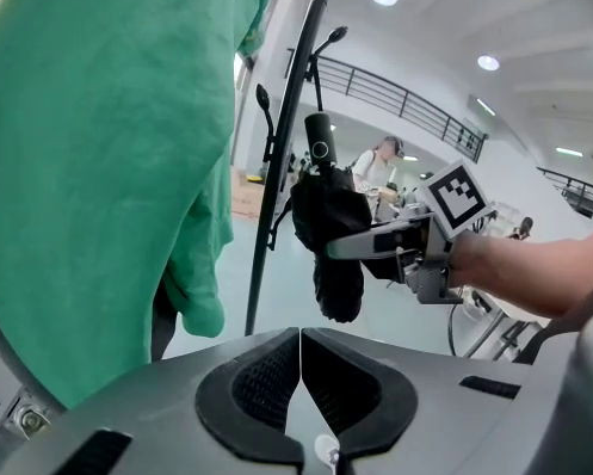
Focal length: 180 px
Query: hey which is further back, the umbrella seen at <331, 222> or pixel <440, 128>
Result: pixel <440, 128>
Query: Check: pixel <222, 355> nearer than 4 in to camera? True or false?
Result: True
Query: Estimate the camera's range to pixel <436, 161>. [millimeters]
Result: 4078
